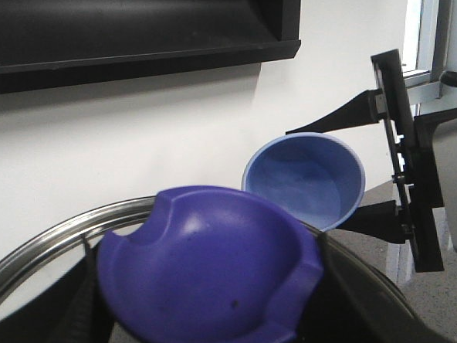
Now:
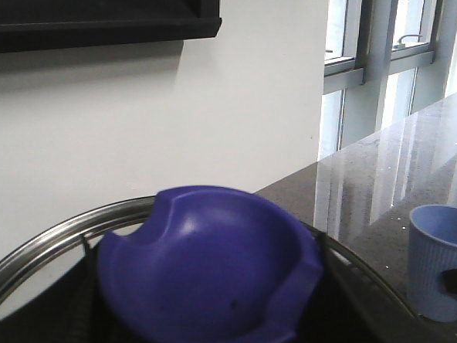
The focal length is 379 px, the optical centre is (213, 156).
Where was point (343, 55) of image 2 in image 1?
[417, 68]
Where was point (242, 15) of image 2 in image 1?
[317, 35]
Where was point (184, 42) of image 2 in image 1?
[262, 64]
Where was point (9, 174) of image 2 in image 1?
[110, 186]
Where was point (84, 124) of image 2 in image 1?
[172, 141]
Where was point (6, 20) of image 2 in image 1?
[118, 53]
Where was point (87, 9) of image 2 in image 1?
[182, 40]
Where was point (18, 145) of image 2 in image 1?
[118, 160]
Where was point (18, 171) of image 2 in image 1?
[118, 182]
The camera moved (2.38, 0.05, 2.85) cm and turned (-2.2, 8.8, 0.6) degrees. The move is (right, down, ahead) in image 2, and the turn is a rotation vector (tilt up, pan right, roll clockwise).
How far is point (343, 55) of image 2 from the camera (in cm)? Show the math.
In image 1: (417, 68)
Lens distortion: small
With the camera's turn undone = (417, 68) rotated by (2.2, -8.8, -0.6) degrees = (348, 57)
Parallax in x = 348 - 343 = 5 px, too small to triangulate
Depth by eye ≈ 150.0 cm
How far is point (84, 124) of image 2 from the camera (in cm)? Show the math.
In image 1: (172, 141)
Lens distortion: small
With the camera's turn undone = (172, 141) rotated by (2.2, -8.8, -0.6) degrees = (111, 126)
Parallax in x = 111 - 84 = 27 px
Pixels from centre = 111 - 213 = -102 px
Depth = (focal length × move right - pixels from centre × move ahead) / parallax = (379 × 2.38 - (-102) × 2.85) / 27 = (902.02 - (-290.7)) / 27 = 1192.72 / 27 = 44.2 cm
